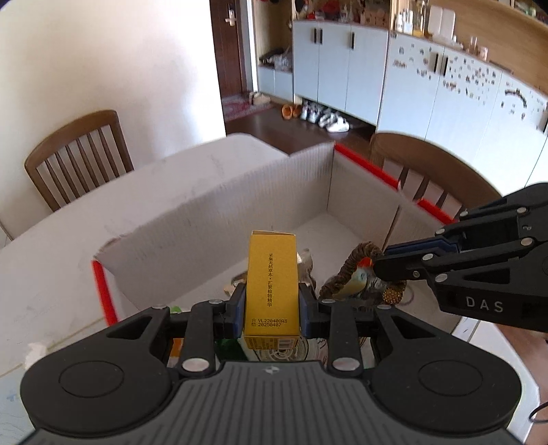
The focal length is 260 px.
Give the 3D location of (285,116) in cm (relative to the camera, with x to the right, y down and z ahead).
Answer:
(13.5, -109.7, 236.4)

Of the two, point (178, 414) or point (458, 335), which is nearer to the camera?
point (178, 414)

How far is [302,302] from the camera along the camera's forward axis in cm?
12.5

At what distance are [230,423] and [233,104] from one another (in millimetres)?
3007

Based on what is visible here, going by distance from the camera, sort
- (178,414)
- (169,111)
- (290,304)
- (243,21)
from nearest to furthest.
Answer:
(178,414) → (290,304) → (169,111) → (243,21)

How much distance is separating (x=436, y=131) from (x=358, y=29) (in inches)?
37.74

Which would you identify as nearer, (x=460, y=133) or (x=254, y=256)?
(x=254, y=256)

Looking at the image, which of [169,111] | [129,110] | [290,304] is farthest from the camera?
[169,111]

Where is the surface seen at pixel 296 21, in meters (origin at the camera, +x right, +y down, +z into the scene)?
(0.231, -1.885, 1.768)

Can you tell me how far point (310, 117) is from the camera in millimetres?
2247

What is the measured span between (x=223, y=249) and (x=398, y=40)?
186.0 cm

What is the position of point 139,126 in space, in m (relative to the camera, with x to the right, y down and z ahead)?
(-0.597, -0.462, 0.987)

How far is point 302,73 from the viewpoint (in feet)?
6.925

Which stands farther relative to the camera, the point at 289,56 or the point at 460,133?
the point at 289,56

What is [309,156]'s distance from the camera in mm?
272

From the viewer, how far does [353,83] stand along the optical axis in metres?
1.749

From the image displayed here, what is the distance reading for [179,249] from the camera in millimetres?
235

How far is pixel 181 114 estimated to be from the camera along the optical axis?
1091mm

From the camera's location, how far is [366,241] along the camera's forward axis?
12.25 inches

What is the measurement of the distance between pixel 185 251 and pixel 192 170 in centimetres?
24.8

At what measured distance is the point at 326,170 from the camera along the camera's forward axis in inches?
11.87

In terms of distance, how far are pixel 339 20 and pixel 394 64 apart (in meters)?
0.817

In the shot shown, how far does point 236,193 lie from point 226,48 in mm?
2949
